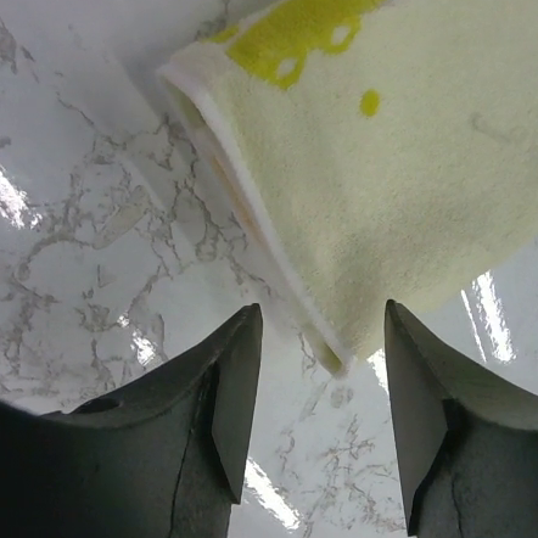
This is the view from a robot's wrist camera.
What's the horizontal offset of the cream-yellow towel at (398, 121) from the tool tip in this view, in cm? Reply in plain English.
Answer: 2.8 centimeters to the right to line up with the cream-yellow towel.
Is the cream-yellow towel still farther away than 10 centimeters along the line the tool tip is pointing? Reply YES or NO.
Answer: NO
